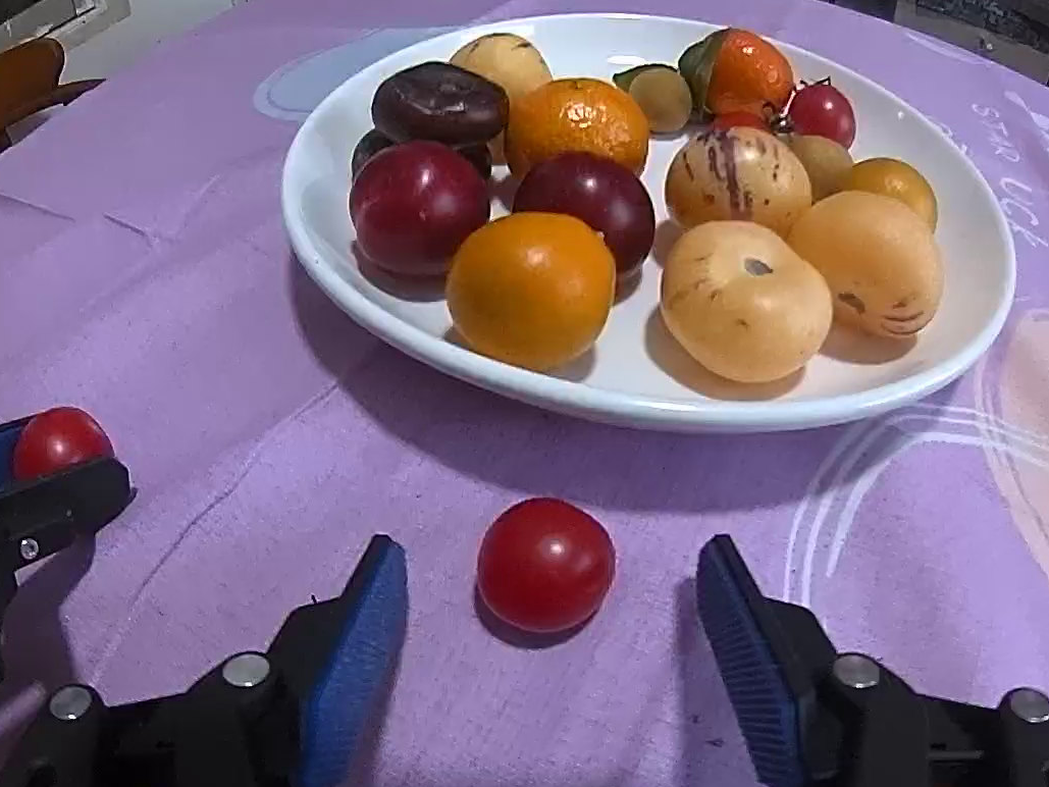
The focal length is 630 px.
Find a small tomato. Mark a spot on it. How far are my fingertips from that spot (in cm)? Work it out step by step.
Where the fingertips would meet: at (554, 567), depth ≈ 12.9 cm
Small tomato: at (544, 563), depth ≈ 11.6 cm
Forward = object depth - fingertip depth = 11.6 - 12.9 = -1.3 cm
Right of the fingertips ≈ -0.2 cm
Down from the fingertips ≈ -0.4 cm
Straight-line distance = sqrt(forward^2 + right^2 + down^2) = sqrt((-1.3)^2 + (-0.2)^2 + (-0.4)^2) = 1.4 cm
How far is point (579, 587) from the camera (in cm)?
11.6
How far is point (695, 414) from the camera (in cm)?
11.9
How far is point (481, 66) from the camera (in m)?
0.202
